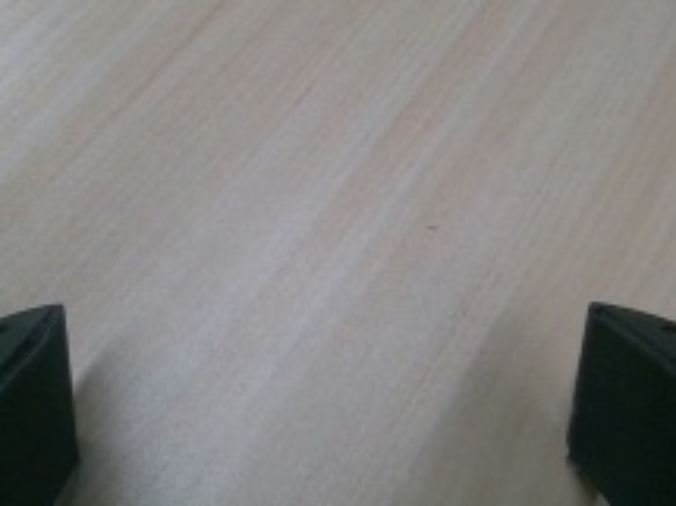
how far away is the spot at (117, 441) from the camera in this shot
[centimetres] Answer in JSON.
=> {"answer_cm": 10.0}
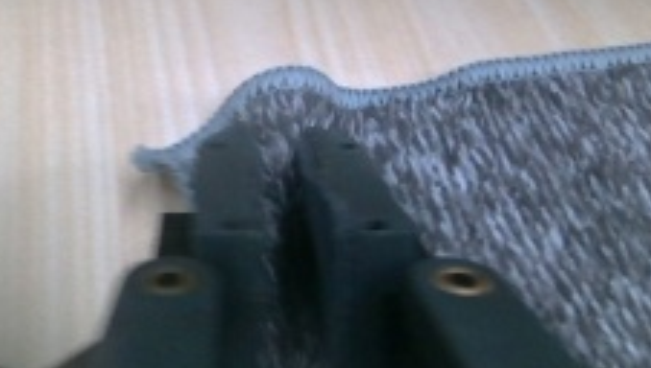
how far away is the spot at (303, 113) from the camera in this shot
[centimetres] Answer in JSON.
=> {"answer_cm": 11.2}
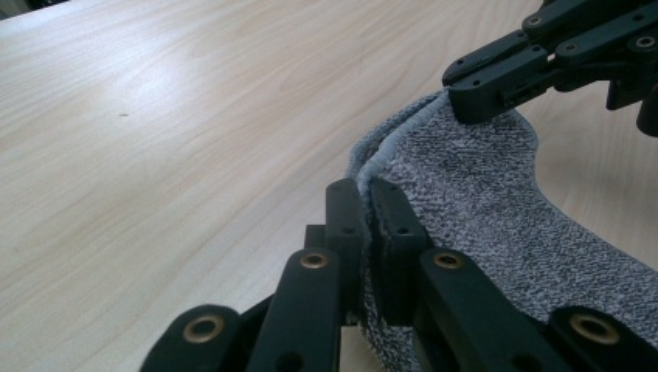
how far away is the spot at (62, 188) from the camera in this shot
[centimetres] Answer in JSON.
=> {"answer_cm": 16.9}
